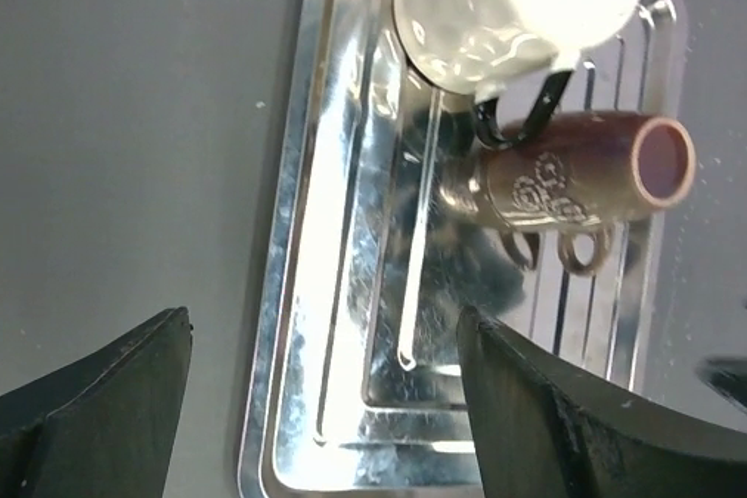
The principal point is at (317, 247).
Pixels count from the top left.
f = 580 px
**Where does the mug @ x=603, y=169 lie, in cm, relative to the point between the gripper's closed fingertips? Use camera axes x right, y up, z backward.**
[13.2, 5.6, -11.7]

